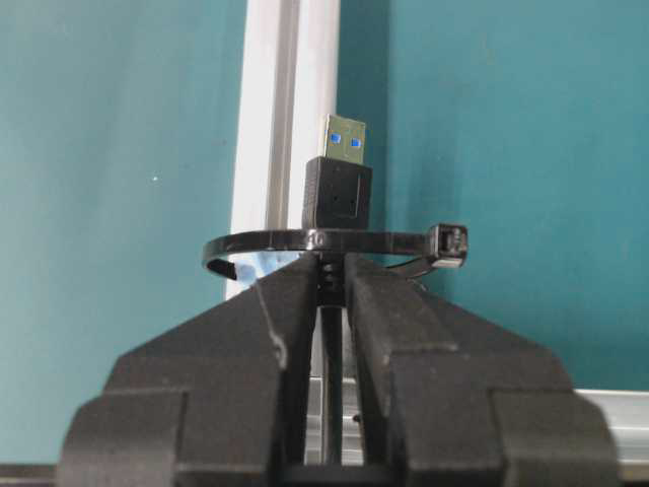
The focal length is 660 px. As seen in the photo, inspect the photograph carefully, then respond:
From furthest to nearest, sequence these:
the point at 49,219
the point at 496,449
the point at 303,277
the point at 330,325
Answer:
the point at 49,219, the point at 330,325, the point at 303,277, the point at 496,449

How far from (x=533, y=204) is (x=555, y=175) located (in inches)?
0.55

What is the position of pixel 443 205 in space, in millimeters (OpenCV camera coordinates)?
(42, -16, 225)

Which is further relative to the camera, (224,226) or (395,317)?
(224,226)

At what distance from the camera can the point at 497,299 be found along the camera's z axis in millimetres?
217

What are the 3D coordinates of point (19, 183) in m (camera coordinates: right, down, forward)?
(-0.099, -0.023, 0.218)

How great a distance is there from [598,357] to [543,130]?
8.1 cm

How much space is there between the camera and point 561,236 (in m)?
0.224

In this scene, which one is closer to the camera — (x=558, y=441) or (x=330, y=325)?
(x=558, y=441)

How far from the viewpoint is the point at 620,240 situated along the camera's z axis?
8.85 inches

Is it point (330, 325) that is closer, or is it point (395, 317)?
point (395, 317)

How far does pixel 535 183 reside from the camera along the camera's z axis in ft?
0.750

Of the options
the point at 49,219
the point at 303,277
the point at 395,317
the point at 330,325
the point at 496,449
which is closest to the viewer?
the point at 496,449

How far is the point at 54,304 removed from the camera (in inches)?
8.18

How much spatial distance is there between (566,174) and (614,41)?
59 mm

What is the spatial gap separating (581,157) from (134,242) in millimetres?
157

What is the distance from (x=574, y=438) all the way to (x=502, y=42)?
8.13 inches

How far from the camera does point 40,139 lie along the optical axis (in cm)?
22.2

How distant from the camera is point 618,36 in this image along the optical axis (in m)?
0.247

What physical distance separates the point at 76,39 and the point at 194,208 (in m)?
0.077

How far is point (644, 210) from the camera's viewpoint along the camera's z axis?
0.749 feet

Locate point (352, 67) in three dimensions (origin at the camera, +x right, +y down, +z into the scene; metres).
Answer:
(0.011, -0.066, 0.237)

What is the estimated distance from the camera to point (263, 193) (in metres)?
0.193
